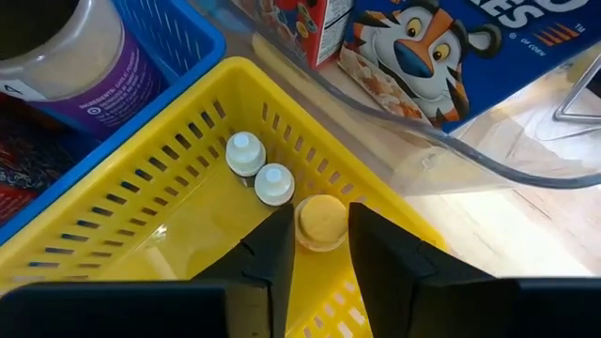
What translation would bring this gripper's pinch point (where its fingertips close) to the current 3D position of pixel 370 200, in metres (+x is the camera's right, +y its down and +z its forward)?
(0.017, -0.005, 0.011)

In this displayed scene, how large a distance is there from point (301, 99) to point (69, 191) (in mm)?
120

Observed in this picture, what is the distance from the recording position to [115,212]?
0.416 ft

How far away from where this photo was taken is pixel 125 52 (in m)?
0.11

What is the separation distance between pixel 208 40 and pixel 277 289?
0.10 metres

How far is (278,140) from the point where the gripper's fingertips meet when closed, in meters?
0.05

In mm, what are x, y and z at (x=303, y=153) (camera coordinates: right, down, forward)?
(2, -6, 134)

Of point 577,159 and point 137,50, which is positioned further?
point 577,159

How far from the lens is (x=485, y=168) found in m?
0.18

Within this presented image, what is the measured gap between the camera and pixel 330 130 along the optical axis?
177 mm

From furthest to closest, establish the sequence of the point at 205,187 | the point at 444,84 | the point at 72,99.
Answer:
the point at 205,187 → the point at 444,84 → the point at 72,99

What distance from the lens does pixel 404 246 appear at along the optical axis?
7.2cm

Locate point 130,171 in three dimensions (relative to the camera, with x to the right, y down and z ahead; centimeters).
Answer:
(-6.5, 0.2, 11.7)

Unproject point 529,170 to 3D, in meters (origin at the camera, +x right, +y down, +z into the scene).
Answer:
(0.134, 0.002, 0.177)

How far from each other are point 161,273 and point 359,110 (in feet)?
0.45

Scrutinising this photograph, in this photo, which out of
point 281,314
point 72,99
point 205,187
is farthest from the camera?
point 205,187

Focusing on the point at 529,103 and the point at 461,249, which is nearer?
the point at 461,249

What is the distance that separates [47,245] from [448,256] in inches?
5.18

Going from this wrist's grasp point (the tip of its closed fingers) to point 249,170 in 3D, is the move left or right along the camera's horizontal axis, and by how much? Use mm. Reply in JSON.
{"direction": "left", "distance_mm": 32}

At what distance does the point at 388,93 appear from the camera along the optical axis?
0.16 m

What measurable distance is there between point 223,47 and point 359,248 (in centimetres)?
9.2

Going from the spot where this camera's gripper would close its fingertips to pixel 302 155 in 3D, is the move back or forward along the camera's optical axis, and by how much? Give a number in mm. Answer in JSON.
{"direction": "forward", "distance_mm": 26}

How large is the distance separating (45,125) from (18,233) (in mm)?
79

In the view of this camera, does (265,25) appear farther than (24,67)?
Yes

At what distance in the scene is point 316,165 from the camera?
133 millimetres

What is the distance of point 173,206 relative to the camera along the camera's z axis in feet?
0.52

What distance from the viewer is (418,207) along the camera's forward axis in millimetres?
170
